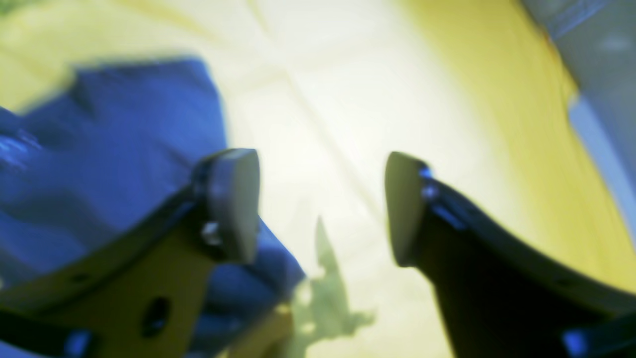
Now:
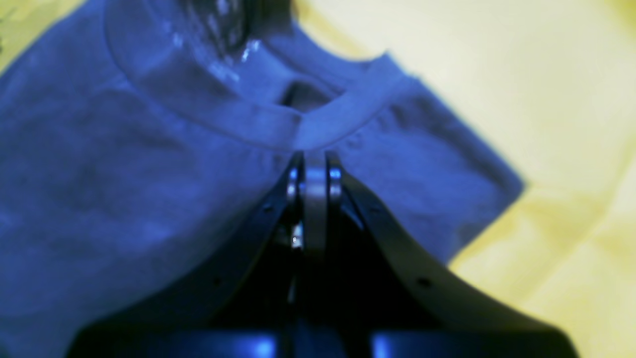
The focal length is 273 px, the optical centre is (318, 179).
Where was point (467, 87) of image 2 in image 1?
[372, 158]
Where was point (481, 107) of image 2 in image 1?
[376, 171]
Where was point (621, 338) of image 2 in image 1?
[407, 287]
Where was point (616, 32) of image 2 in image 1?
[454, 141]
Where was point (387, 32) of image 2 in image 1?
[339, 117]
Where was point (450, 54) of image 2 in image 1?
[368, 138]
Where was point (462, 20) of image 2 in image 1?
[379, 119]
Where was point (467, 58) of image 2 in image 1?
[376, 142]
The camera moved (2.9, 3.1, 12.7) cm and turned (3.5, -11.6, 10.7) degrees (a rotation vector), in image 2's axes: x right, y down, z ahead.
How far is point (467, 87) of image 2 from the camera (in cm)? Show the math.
In image 1: (372, 158)
Lens distortion: small
Without the rotation = (372, 158) rotated by (-3.5, 11.6, -10.7) degrees = (428, 158)
Parallax in y = 158 - 87 = 71 px
Pixels from centre = 158 - 179 = -21 px
Depth = (focal length * move down - pixels from centre * move ahead) / parallax = (273 * 3.1 - (-21) * 12.7) / 71 = (846.3 - (-266.7)) / 71 = 1113 / 71 = 15.7 cm
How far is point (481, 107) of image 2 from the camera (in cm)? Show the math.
In image 1: (376, 171)
Lens distortion: small
Without the rotation = (376, 171) rotated by (-3.5, 11.6, -10.7) degrees = (436, 171)
Parallax in y = 171 - 107 = 64 px
Pixels from centre = 171 - 179 = -8 px
Depth = (focal length * move down - pixels from centre * move ahead) / parallax = (273 * 3.1 - (-8) * 12.7) / 64 = (846.3 - (-101.6)) / 64 = 947.9 / 64 = 14.8 cm
